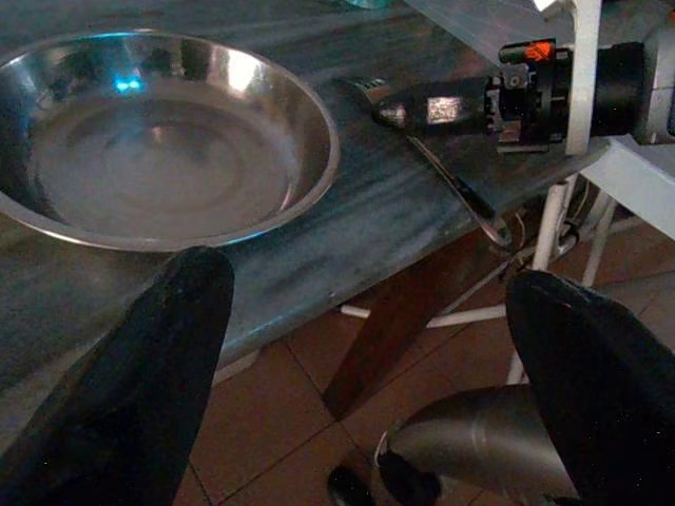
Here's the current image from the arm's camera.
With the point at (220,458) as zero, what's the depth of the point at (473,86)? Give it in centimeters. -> Approximately -51.8 cm
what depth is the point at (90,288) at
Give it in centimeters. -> Approximately 16.5 cm
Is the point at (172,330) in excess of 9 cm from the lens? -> No
